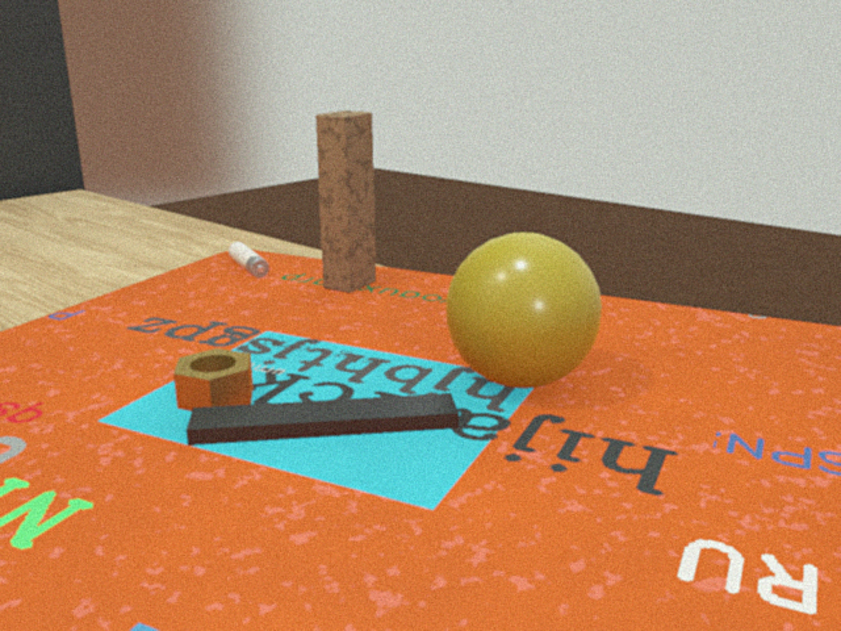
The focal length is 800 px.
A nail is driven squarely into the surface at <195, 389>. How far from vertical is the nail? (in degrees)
~90 deg
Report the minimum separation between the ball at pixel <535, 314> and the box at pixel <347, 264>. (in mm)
~104 mm
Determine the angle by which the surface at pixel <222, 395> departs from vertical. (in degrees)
~0 deg
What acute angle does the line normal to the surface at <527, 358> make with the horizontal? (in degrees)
~15 deg
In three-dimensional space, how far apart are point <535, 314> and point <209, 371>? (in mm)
~122 mm
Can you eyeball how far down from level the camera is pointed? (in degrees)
~19 deg
